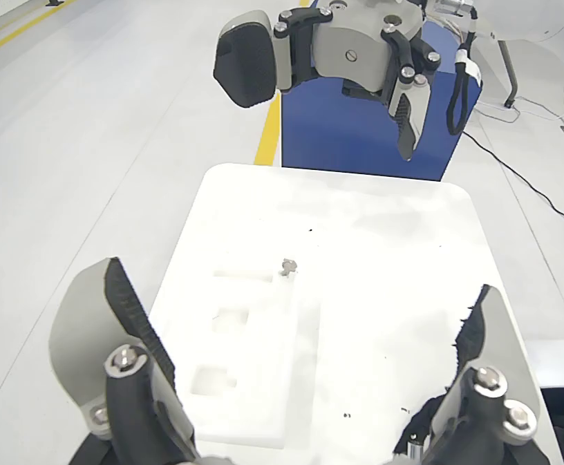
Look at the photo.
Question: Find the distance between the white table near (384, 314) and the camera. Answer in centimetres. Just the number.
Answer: 51.8

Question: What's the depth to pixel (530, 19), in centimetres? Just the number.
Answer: 32.6

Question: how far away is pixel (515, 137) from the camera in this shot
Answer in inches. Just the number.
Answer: 81.6

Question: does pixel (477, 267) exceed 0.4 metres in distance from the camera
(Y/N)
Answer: Y

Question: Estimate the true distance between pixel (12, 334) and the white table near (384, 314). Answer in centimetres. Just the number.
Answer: 127.4

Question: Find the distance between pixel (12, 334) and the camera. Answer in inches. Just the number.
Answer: 44.6

